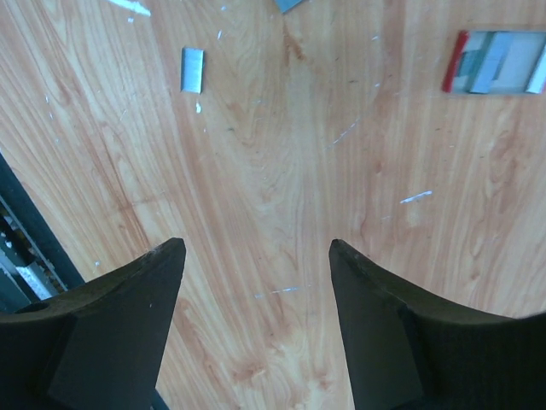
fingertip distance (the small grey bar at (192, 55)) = 12.6 cm
